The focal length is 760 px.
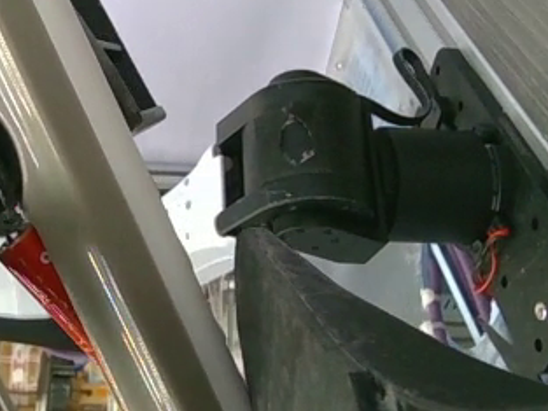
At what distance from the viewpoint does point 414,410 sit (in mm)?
66

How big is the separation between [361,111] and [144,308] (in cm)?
28.4

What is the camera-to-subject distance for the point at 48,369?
13.555 feet

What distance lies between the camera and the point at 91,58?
12.2 cm

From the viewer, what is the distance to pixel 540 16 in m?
0.408

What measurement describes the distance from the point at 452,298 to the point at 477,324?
29mm

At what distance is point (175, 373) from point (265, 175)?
0.252 meters

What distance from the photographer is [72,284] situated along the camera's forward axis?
0.432 feet

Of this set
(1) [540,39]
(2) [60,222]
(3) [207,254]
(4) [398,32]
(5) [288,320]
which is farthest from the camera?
(4) [398,32]

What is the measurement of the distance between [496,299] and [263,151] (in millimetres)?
147

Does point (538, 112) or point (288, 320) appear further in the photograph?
point (538, 112)

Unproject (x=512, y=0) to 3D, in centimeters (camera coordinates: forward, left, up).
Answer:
(43.4, -12.6, 11.1)

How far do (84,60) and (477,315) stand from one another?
38.4cm

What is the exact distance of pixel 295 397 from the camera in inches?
4.06

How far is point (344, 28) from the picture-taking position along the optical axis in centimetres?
69.1

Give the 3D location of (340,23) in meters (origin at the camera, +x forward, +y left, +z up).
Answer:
(0.700, -0.057, 0.165)

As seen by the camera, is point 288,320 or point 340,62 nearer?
point 288,320

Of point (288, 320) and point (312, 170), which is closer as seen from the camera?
point (288, 320)

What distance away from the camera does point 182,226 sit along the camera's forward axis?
0.445 meters

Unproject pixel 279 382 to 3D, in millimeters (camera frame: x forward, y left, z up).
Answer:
(112, 0, -25)

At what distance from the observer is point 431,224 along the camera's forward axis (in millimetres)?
408

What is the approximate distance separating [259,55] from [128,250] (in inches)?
24.16

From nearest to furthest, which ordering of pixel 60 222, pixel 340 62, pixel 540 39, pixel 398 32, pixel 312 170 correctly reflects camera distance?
pixel 60 222, pixel 312 170, pixel 540 39, pixel 398 32, pixel 340 62
